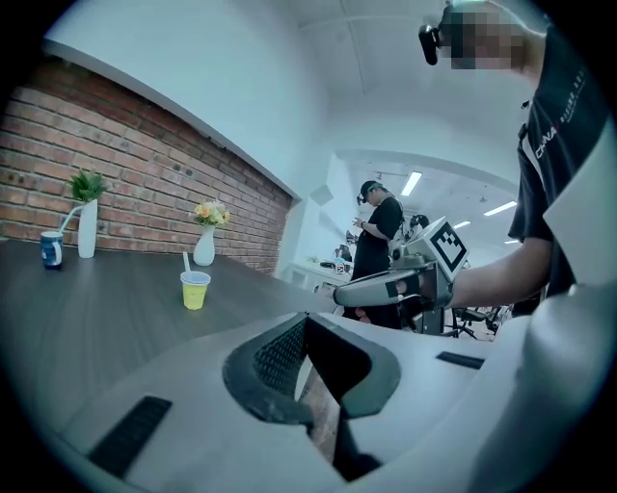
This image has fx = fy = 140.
What's the range from the camera to point [308, 111]? A rough figure will do. Tell me briefly. Around 122 cm.
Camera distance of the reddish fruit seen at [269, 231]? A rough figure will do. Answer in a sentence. There isn't a reddish fruit in this view.
Depth to the cup seen at [194, 290], please. A rough figure will do. Tell me briefly. Somewhere near 29 cm.
